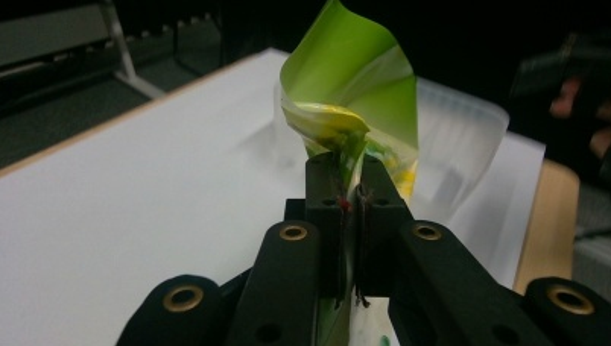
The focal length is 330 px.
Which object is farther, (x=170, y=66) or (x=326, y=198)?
(x=170, y=66)

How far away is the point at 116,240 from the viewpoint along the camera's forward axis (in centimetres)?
31.7

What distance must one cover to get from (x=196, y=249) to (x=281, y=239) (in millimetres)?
271

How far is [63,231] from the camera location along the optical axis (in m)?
0.321

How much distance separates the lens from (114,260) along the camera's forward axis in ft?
0.991

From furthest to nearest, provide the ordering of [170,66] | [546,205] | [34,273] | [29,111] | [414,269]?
[170,66], [29,111], [546,205], [34,273], [414,269]

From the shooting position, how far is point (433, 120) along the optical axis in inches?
15.67

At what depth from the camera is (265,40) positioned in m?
1.437

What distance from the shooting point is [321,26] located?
0.106 metres

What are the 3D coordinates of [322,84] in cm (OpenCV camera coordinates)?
(0.6, -2.8, 10.4)

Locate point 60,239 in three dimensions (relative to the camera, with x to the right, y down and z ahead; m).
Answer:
(-0.233, 0.063, 0.315)

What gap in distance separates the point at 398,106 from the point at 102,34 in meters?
1.865

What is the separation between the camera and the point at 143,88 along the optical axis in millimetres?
1675

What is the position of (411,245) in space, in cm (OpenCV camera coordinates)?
(2.1, 1.5, 6.6)

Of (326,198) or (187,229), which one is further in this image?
(187,229)

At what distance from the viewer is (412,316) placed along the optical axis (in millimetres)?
70

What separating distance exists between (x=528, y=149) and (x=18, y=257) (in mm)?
605

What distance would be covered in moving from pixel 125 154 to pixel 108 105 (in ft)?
4.786

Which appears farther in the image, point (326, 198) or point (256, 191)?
point (256, 191)

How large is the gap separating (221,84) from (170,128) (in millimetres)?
135

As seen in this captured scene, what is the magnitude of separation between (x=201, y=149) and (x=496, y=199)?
14.36 inches

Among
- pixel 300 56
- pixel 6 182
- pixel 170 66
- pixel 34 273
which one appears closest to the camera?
pixel 300 56

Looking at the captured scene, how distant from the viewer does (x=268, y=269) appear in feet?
0.200
